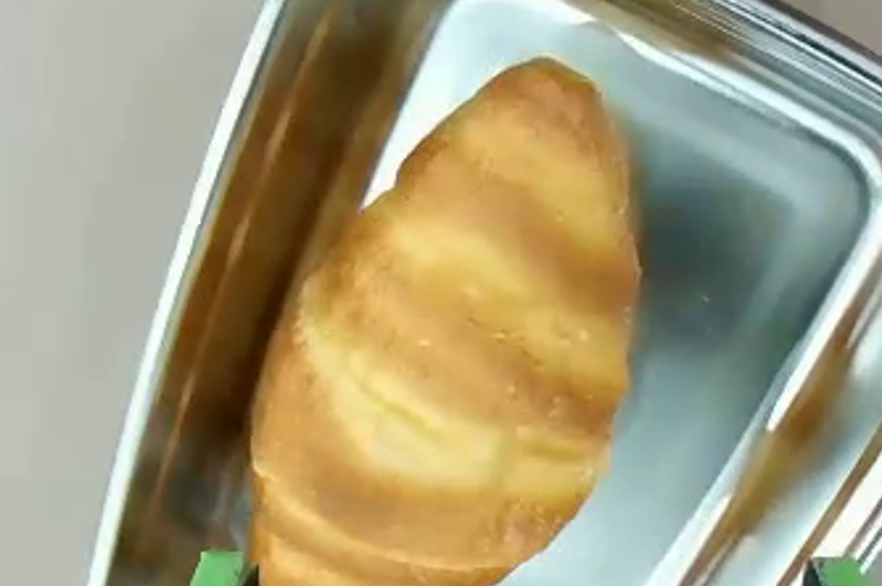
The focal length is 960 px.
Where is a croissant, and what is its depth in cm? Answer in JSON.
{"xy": [447, 360], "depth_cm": 16.4}
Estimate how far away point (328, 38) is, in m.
0.157
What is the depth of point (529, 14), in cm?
18.3
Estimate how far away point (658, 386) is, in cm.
20.5
